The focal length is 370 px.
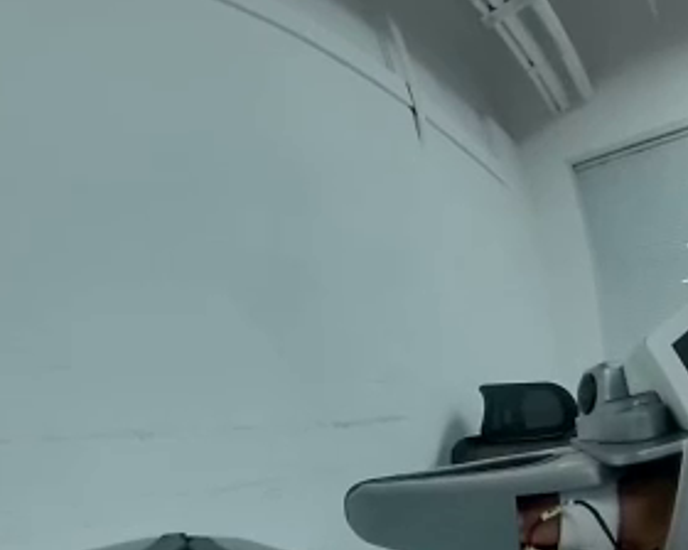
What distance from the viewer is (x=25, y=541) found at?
303mm

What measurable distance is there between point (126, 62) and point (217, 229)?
0.427m

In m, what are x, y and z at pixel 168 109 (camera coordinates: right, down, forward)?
(-0.340, -0.370, 0.719)

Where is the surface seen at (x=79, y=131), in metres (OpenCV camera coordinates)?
(-0.449, -0.292, 0.559)

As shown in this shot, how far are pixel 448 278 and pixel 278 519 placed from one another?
1.006 metres

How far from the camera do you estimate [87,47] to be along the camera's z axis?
0.617 metres

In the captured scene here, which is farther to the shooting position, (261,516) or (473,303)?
(473,303)

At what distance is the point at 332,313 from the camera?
0.902m

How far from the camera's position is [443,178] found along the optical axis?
5.298ft

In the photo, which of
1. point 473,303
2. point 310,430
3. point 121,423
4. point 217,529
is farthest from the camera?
point 473,303

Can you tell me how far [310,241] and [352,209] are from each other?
21.4 cm

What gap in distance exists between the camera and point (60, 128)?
531 mm

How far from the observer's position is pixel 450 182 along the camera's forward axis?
166.2cm

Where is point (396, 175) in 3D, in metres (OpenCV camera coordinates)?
(0.181, -0.329, 1.321)

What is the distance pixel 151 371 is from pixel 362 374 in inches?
21.22

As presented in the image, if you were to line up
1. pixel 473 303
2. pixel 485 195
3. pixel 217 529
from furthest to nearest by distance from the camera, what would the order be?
pixel 485 195 > pixel 473 303 > pixel 217 529

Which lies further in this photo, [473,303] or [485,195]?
[485,195]

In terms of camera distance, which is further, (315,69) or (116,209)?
(315,69)

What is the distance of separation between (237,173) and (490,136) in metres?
2.103

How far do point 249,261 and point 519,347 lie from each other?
1.542 m

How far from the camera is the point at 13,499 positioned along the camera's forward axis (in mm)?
313

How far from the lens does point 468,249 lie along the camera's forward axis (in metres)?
1.597

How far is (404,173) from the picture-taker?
136.3 cm
